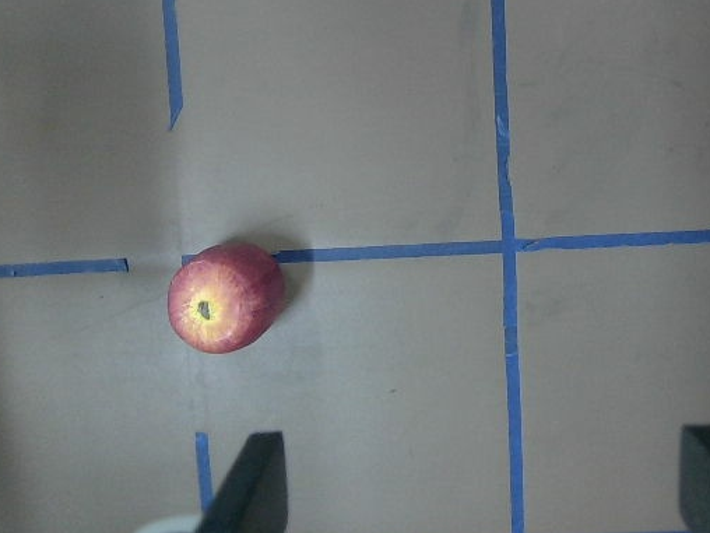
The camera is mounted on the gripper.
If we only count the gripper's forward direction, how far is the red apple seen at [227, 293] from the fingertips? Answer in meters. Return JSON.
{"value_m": 0.271}

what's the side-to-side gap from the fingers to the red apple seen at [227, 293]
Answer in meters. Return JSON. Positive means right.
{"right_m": -0.148}

